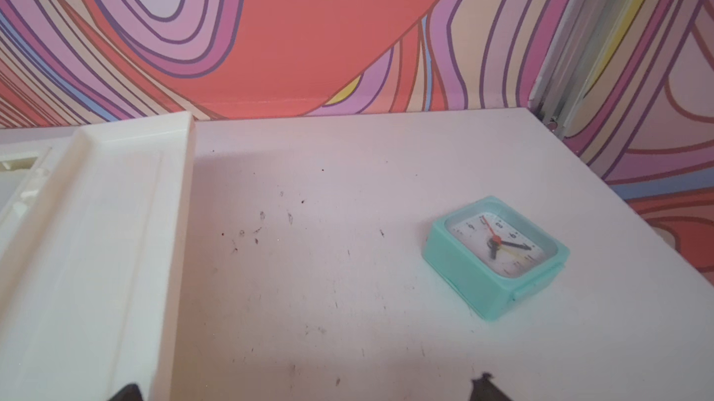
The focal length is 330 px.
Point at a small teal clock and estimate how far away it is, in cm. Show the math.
Pixel: (498, 258)
Endpoints: (454, 289), (526, 219)
Size in pixels = sqrt((526 - 454)**2 + (289 - 219)**2) = 100 px
Physical size ~ 7.0 cm
Depth = focal length * physical size / size in pixels = 330 * 7.0 / 100 = 23.1 cm
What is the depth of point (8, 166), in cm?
22.4
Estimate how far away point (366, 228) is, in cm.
26.7
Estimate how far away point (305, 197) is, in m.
0.29
